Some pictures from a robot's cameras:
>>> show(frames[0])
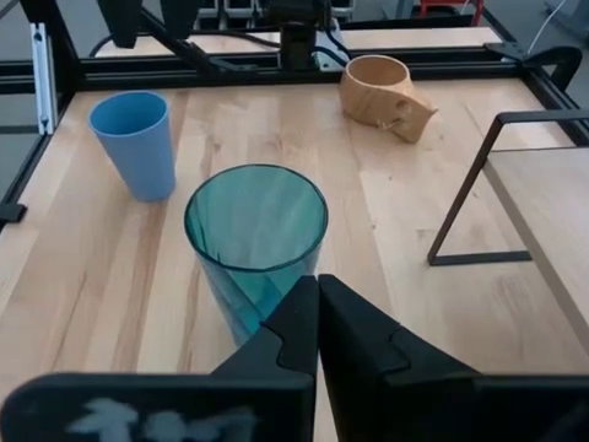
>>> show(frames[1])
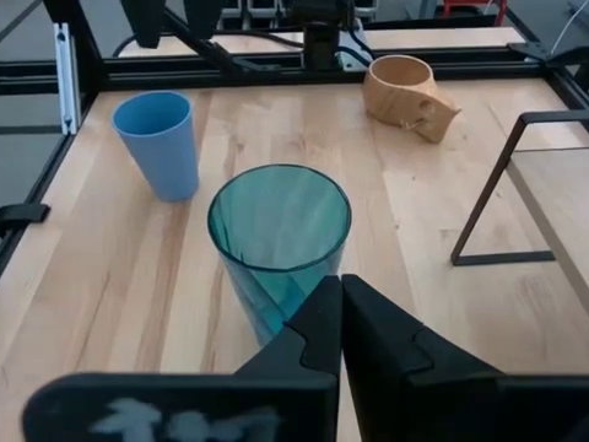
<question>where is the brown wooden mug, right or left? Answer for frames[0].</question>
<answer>right</answer>
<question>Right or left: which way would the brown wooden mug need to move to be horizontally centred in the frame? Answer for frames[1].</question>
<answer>left</answer>
